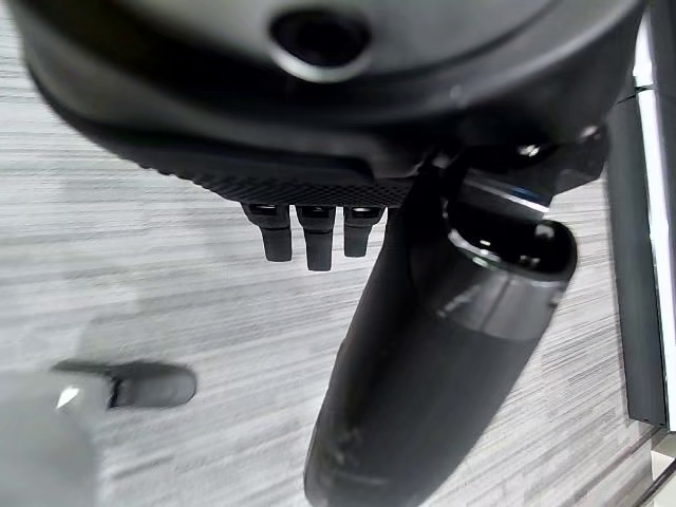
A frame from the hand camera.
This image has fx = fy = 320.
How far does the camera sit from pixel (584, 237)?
Roughly 1.091 m from the viewpoint.
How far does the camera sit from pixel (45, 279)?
Roughly 0.444 m from the viewpoint.
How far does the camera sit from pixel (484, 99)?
Roughly 0.048 m from the viewpoint.
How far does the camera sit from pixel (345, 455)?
Roughly 0.071 m from the viewpoint.
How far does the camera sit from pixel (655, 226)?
Roughly 1.022 m from the viewpoint.
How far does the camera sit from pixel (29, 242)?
Roughly 0.438 m from the viewpoint.
